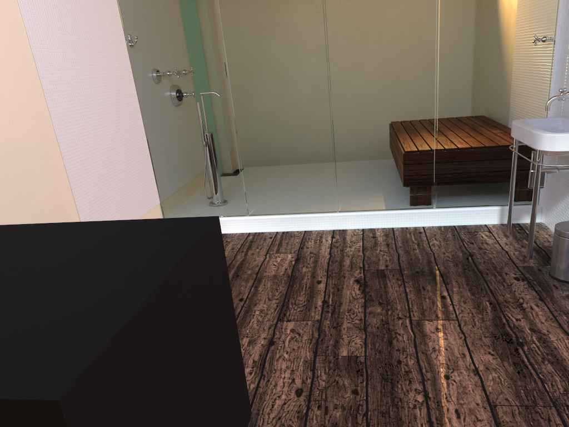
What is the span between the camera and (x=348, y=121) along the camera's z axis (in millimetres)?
3355

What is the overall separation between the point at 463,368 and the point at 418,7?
7.35 ft

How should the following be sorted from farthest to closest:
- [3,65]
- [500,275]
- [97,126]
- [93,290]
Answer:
1. [97,126]
2. [500,275]
3. [3,65]
4. [93,290]

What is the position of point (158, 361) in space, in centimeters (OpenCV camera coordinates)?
(-27, 27, 103)

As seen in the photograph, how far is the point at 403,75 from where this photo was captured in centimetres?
321

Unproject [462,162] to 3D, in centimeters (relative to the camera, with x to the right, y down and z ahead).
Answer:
(121, -48, 335)

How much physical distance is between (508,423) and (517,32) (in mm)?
2418

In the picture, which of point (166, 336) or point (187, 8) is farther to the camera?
point (187, 8)

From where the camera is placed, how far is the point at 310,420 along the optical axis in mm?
1761

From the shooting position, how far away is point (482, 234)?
3.28 metres

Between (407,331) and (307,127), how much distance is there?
5.60ft

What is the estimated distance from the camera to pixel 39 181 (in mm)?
2390

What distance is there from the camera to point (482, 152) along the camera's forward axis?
3305mm

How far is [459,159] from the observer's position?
132 inches

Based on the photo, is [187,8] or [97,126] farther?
[187,8]

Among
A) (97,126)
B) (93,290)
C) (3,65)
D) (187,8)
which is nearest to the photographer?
(93,290)

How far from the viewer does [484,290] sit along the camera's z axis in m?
2.54

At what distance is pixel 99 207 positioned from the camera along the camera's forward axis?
2.92 metres

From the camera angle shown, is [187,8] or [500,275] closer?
[500,275]

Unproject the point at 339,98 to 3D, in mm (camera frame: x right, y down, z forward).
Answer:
(368, -907, 3309)

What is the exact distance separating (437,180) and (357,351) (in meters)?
1.73

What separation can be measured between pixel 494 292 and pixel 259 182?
5.89 ft

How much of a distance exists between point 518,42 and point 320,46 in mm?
1223
